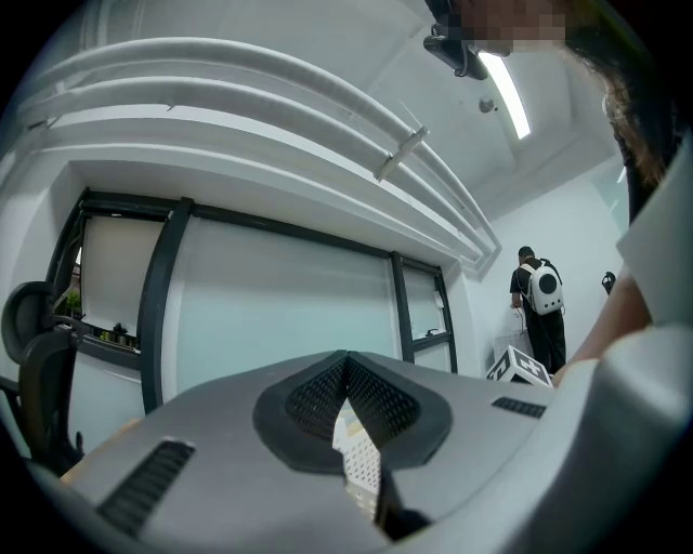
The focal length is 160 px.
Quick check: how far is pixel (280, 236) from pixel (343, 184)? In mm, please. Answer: around 552 millimetres
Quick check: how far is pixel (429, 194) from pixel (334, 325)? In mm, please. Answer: around 1185 millimetres
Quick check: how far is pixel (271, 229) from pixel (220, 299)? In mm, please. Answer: around 533 millimetres
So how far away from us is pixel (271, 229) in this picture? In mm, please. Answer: around 1005 millimetres
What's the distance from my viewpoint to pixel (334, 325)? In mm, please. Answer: around 1083 millimetres
